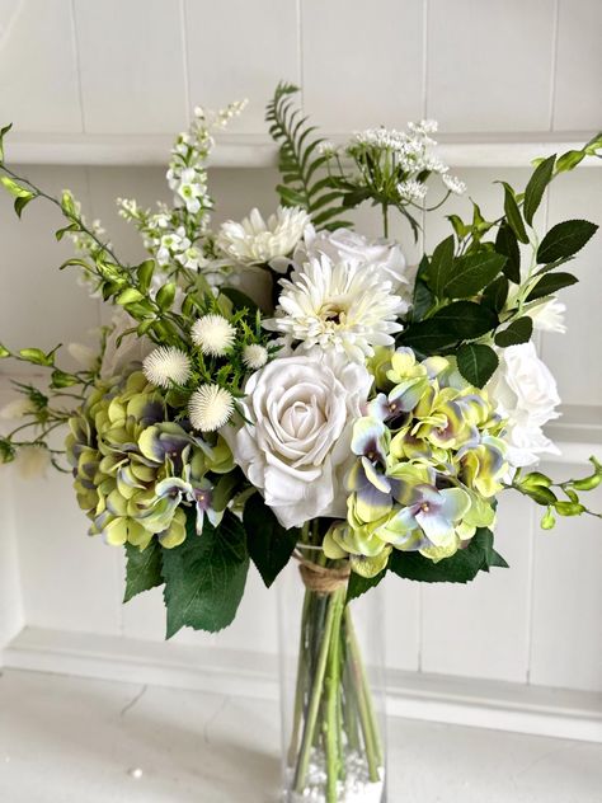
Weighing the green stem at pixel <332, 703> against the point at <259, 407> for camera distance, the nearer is the point at <259, 407>.
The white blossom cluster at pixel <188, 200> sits 47 inches from the camera.
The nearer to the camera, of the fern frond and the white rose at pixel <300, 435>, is the white rose.
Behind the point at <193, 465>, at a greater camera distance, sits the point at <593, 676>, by 12 inches.
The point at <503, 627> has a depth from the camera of 55 inches.
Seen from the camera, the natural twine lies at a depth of 46 inches.
